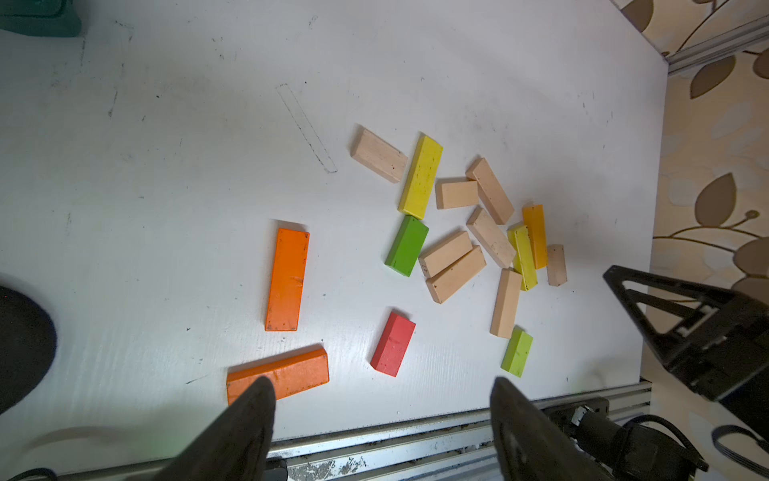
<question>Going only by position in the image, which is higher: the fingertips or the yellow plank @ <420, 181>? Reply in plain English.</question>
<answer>The yellow plank @ <420, 181> is higher in the image.</answer>
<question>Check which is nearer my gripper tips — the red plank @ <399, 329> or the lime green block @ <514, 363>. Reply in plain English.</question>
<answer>The hand is nearer to either the red plank @ <399, 329> or the lime green block @ <514, 363>, and that one is the red plank.</answer>
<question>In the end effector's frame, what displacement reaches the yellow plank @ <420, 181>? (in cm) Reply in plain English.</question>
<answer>The displacement from the fingertips to the yellow plank @ <420, 181> in the end-effector frame is 4.4 cm to the right, 0.4 cm up and 24.4 cm forward.</answer>
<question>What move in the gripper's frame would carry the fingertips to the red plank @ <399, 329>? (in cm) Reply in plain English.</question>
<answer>The fingertips will meet the red plank @ <399, 329> after a gripper-frame move of 1.9 cm to the right, 13.3 cm down and 16.3 cm forward.</answer>
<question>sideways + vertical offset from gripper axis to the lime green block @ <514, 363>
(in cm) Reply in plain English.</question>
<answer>The in-plane displacement from the gripper axis to the lime green block @ <514, 363> amounts to 19.0 cm to the right and 23.6 cm down.</answer>
